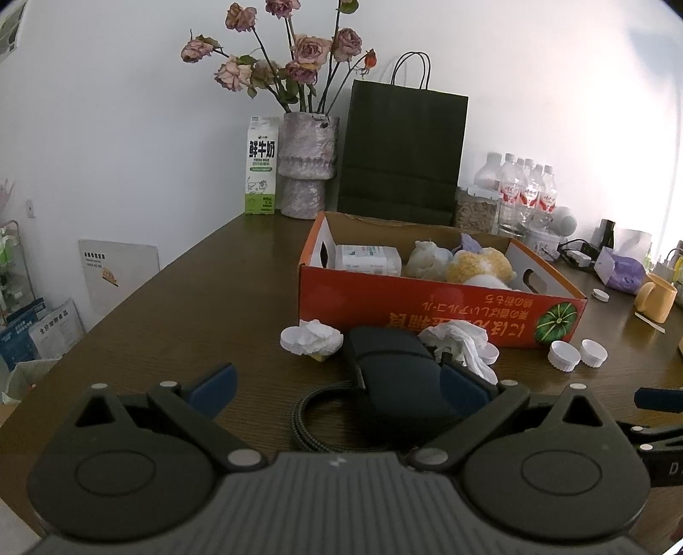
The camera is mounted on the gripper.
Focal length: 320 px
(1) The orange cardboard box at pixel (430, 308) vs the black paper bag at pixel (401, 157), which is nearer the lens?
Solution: orange cardboard box
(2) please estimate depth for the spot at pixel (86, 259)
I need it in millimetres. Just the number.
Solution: 953
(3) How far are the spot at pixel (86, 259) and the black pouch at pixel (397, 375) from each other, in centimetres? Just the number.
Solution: 127.5
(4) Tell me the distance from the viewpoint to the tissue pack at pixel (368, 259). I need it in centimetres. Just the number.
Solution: 39.9
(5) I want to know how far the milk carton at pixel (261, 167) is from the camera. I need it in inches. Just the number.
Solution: 26.8
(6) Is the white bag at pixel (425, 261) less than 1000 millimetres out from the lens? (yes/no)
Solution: Yes.
